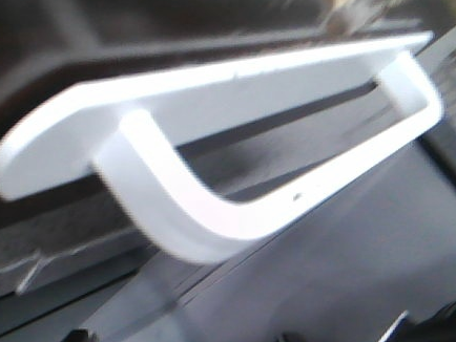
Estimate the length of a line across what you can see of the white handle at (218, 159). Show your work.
Real span ~ 3.9 cm
Opposite edges: (204, 66), (233, 255)
Apparent span = sqrt((233 - 204)**2 + (255 - 66)**2) = 191 px
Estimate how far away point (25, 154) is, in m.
0.08
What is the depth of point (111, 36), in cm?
8.3
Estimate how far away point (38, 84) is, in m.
0.08
